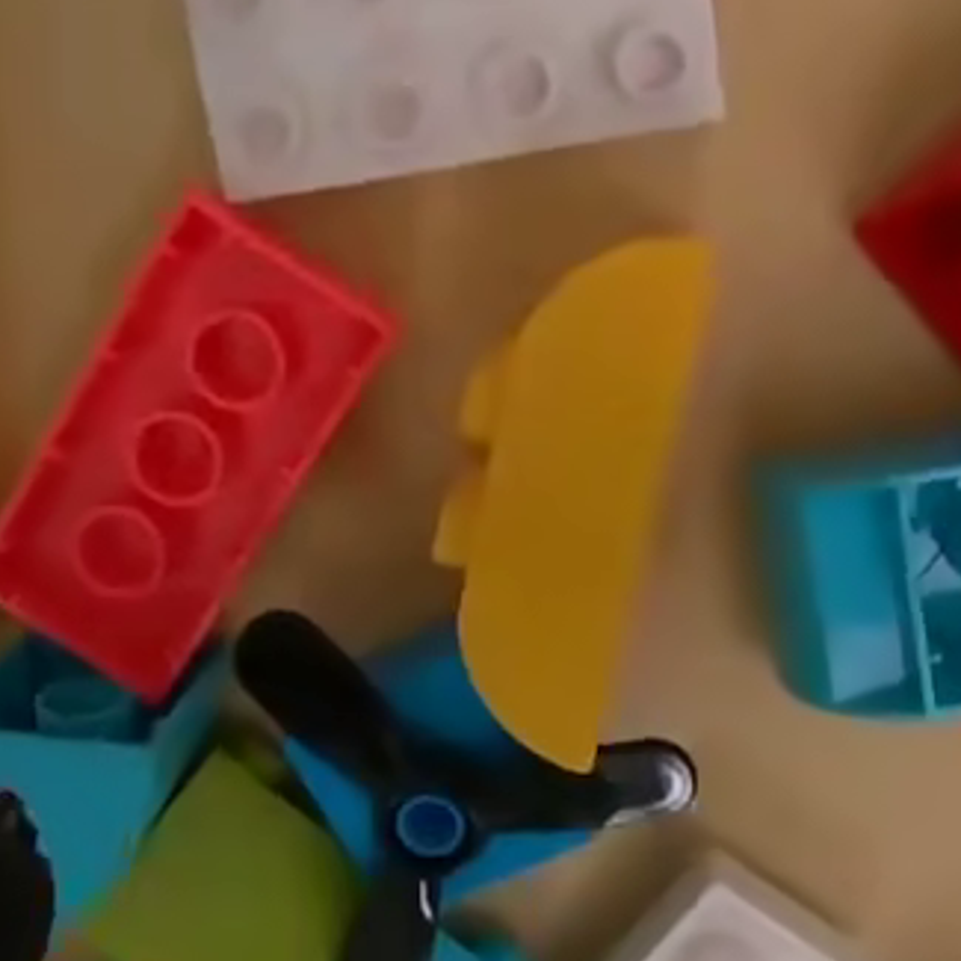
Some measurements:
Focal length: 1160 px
Q: Ignore everything else; how wide is the red brick near (175,447)?
[a] 5.5 cm [b] 3.3 cm
A: [b] 3.3 cm
Q: How far apart are the black propeller near (424,832) and the white brick near (453,19) in real space, point to point?
[a] 83.7 cm [b] 21.0 cm [c] 41.9 cm [d] 10.5 cm
A: [d] 10.5 cm
